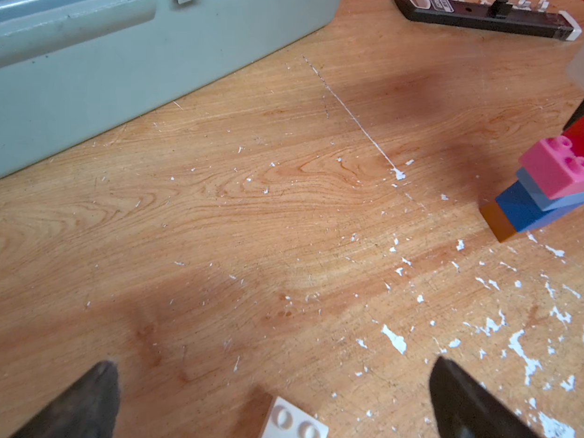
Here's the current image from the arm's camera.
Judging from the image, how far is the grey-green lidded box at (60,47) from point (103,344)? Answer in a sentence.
The distance from the grey-green lidded box at (60,47) to point (103,344) is 0.174 metres.

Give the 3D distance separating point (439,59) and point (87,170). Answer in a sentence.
The straight-line distance between point (439,59) and point (87,170) is 0.424 metres.

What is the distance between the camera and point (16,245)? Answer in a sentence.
From the lens, point (16,245) is about 0.209 metres away.

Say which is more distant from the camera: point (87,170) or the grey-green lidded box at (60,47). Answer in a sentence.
Checking point (87,170) against the grey-green lidded box at (60,47), the farther from the camera turns out to be point (87,170).

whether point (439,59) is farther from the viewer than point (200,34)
Yes.

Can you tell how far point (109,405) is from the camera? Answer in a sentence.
Point (109,405) lies at roughly 0.093 metres from the camera.

